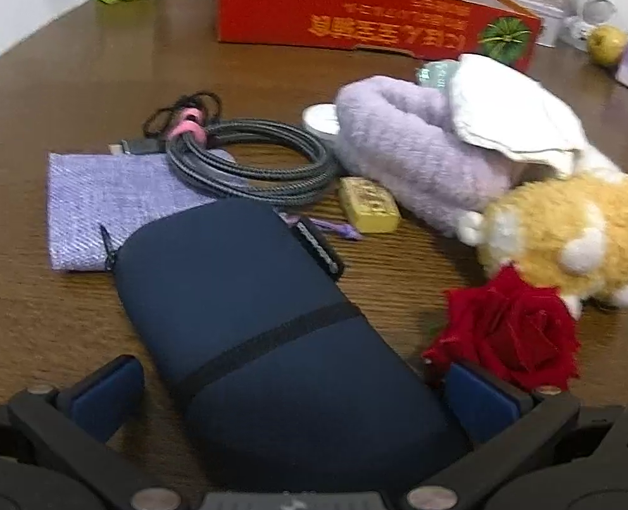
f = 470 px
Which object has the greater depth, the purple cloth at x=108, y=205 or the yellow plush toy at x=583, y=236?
The purple cloth is deeper.
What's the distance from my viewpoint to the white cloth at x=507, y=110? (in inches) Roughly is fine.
The camera is 8 in from the white cloth at x=507, y=110.
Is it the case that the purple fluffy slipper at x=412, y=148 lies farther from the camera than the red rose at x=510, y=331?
Yes
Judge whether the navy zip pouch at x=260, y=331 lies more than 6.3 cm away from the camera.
Yes
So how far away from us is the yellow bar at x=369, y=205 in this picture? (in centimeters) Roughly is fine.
Roughly 22 cm.
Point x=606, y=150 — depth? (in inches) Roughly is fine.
It's 14 in away.
